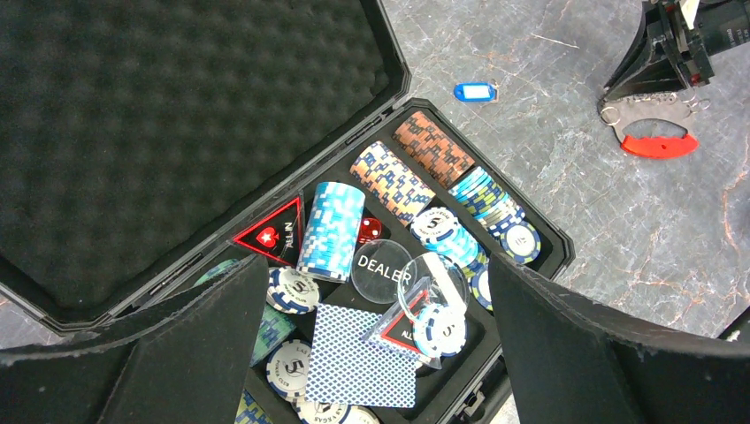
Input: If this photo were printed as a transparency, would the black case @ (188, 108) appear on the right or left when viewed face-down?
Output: Right.
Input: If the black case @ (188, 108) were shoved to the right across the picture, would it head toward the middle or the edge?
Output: The middle.
